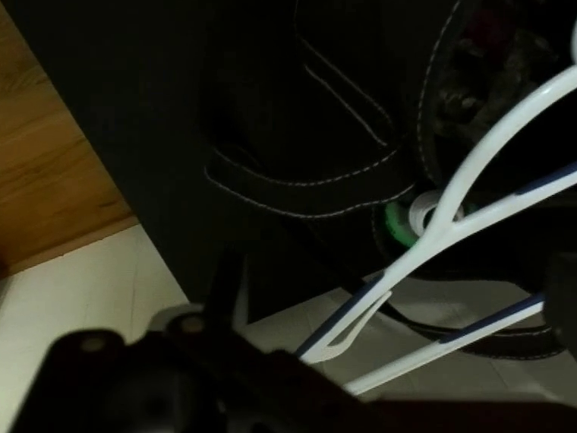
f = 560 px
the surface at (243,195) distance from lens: 15.1 inches
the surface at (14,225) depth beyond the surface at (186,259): 16.8 inches
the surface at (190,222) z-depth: 23.9 inches
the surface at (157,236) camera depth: 24.0 inches
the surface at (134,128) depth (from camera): 21.4 inches
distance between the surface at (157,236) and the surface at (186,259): 1.7 inches
